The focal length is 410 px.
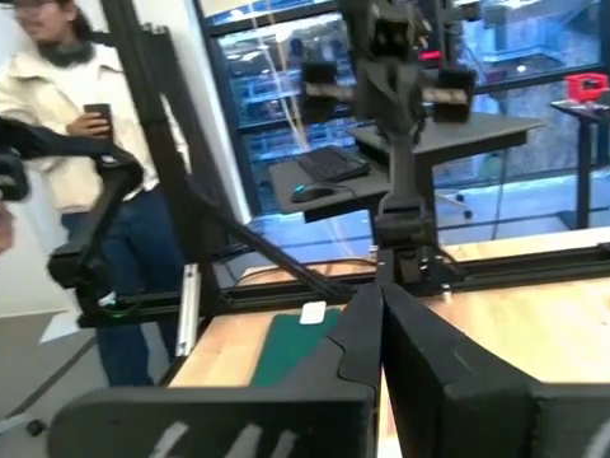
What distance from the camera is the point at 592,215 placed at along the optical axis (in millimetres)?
2696

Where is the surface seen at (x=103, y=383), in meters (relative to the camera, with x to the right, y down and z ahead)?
(-1.010, 0.781, 2.168)

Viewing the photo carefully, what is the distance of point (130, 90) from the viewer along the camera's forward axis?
2.106 ft

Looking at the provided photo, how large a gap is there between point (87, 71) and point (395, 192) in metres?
1.424

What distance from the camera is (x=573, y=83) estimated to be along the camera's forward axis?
2390mm

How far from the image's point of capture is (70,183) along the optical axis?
1.549 meters

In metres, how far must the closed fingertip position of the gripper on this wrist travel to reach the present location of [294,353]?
0.521

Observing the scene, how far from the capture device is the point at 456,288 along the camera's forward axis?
26.38 inches

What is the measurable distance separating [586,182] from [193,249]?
8.433ft

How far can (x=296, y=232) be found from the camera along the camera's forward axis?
3500 millimetres

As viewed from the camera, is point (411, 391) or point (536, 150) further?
point (536, 150)

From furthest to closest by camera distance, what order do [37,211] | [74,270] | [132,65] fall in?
[37,211] > [74,270] > [132,65]

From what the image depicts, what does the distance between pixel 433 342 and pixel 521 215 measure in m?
3.281

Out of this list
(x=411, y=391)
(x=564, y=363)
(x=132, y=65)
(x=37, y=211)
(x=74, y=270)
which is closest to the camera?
(x=411, y=391)

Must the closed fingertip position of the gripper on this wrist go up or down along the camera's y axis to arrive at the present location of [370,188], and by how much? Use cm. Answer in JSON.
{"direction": "up", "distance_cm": 12.9}

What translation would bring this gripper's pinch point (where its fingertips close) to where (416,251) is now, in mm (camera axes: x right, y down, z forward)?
(165, 18, 562)

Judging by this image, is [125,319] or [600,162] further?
[600,162]

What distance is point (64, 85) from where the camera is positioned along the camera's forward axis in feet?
5.100

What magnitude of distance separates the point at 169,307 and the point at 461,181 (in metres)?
3.225

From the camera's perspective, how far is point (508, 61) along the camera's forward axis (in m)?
3.236

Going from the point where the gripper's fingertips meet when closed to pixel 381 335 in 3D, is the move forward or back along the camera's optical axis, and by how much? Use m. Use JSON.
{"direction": "back", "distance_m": 0.032}

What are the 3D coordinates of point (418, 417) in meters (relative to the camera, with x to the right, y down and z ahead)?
(0.020, 0.032, 0.068)

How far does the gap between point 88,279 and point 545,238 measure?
0.876 meters

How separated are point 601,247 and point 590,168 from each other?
2145mm

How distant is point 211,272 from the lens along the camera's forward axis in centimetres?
74.2

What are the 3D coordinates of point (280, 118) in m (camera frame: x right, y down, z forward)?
(-0.214, -1.005, 3.794)

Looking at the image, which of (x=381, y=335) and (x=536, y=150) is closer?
(x=381, y=335)
